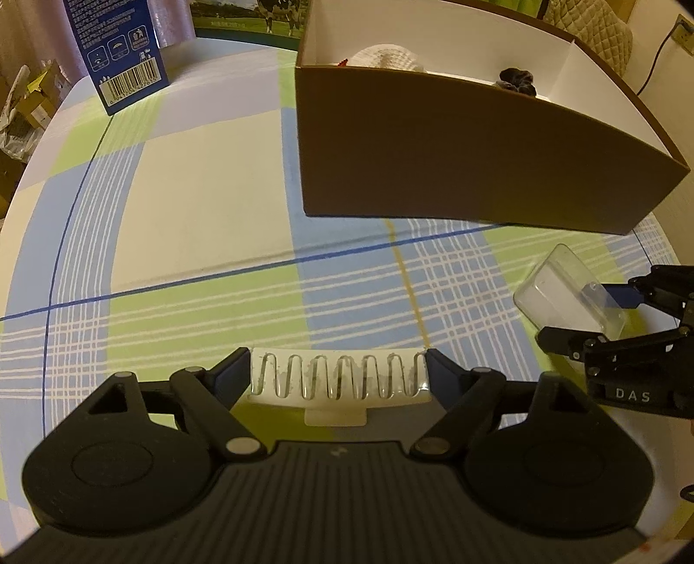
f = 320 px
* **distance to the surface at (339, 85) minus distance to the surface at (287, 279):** -76 millimetres
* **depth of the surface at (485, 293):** 211 millimetres
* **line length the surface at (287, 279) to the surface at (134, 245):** 129 millimetres
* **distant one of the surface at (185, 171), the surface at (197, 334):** The surface at (185, 171)
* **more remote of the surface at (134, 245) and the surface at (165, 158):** The surface at (165, 158)
